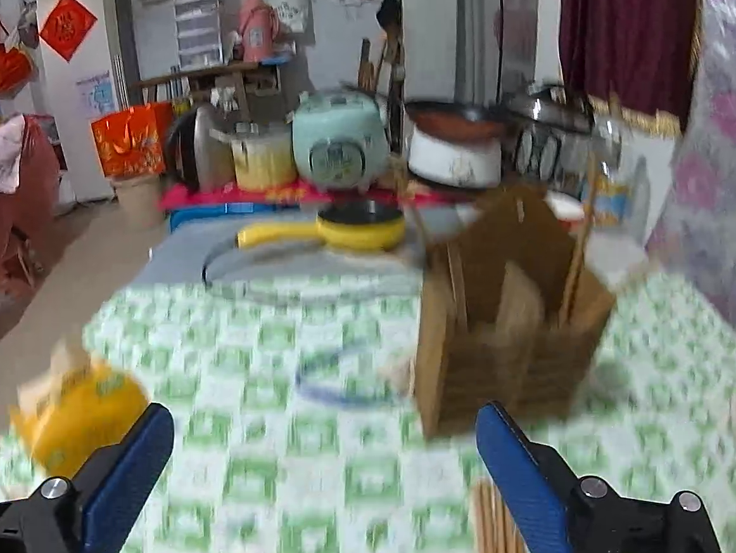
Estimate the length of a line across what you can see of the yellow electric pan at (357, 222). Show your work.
True size ≈ 24.9 cm
Opposite edges: (250, 225), (405, 225)
Size in the image = 405 - 250 = 155 px
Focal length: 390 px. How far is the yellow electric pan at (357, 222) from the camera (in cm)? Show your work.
Depth = focal length · true size / size in the image = 390 · 24.9 / 155 = 62.7 cm
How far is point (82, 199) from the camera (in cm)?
219.4
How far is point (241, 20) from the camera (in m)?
1.548
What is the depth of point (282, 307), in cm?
48.0
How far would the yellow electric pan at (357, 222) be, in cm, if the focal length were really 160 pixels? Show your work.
Depth = focal length · true size / size in the image = 160 · 24.9 / 155 = 25.7 cm
